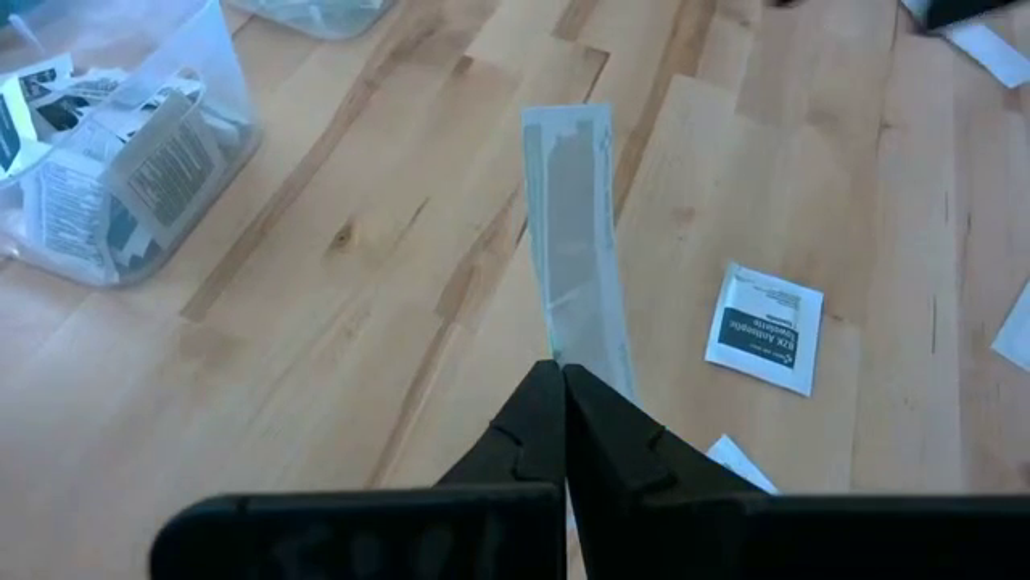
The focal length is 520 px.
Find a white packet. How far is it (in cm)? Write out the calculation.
Pixel: (763, 335)
Opposite edges: (716, 311), (816, 345)
Size in the image = sqrt((816 - 716)**2 + (345 - 311)**2) = 106 px
Actual size ~ 4.9 cm
Distance = focal length * actual size / size in the image = 520 * 4.9 / 106 = 24.0 cm
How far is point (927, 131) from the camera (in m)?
0.324
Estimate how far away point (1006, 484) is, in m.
0.222
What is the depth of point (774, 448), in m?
0.224
